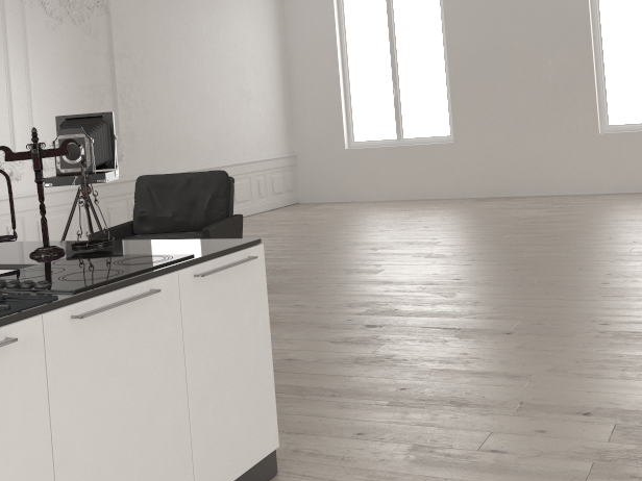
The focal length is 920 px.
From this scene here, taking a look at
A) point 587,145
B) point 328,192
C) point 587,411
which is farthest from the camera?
point 328,192

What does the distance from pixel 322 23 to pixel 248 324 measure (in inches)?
450

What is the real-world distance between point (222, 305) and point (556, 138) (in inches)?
416

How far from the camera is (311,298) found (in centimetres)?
694

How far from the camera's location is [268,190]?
1392cm

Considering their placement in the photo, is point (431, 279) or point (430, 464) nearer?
point (430, 464)

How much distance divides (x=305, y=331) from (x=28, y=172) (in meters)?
4.64

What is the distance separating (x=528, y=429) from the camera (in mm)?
3900

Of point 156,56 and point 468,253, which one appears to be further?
point 156,56

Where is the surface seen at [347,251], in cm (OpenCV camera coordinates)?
(26, 10, 917)

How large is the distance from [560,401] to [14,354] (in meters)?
2.66

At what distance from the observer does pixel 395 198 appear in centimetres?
1414

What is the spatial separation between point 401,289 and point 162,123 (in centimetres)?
543

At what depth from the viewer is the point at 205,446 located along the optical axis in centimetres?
312

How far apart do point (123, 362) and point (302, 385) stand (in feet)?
6.84

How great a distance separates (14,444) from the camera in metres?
2.32

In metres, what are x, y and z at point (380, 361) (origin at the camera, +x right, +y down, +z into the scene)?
(0.32, 0.64, 5.06)

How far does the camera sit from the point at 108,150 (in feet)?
25.8

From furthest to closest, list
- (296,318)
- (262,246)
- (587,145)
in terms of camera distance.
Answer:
(587,145), (296,318), (262,246)

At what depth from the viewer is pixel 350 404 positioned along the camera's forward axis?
4.37m

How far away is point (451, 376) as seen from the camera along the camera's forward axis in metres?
4.71

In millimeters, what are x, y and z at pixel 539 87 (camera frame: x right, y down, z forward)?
(3076, -2150, 12976)
